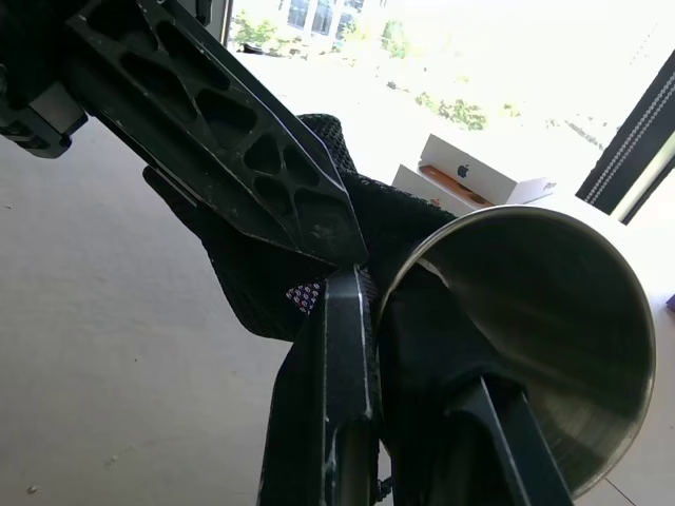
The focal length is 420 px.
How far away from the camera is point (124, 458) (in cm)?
16.6

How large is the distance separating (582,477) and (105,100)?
12.6 cm

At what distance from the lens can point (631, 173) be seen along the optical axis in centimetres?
73.5

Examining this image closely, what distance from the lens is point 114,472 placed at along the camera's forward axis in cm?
16.1

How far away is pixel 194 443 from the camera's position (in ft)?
0.59

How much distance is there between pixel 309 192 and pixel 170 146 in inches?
1.15

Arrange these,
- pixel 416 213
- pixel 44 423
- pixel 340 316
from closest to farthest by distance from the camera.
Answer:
pixel 340 316 → pixel 416 213 → pixel 44 423

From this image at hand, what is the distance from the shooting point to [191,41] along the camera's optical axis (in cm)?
8.1

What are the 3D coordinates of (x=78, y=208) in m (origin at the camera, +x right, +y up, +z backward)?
(-0.173, 0.031, -0.283)

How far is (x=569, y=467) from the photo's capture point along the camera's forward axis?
0.294ft

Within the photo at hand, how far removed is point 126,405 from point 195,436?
3.5 cm

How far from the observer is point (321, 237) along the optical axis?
0.290 ft

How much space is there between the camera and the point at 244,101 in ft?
0.27

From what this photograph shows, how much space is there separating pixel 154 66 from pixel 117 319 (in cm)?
17.6

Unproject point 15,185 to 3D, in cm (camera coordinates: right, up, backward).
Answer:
(-21.9, 4.7, -28.5)

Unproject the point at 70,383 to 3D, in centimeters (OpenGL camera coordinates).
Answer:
(-11.7, -5.9, -18.5)

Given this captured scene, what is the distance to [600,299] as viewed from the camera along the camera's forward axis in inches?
3.61

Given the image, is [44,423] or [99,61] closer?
[99,61]

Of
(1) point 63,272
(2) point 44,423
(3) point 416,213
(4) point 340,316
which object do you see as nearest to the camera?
(4) point 340,316

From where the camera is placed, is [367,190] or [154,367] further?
[154,367]

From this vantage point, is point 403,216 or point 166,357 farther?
point 166,357

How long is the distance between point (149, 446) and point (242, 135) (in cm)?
15.0
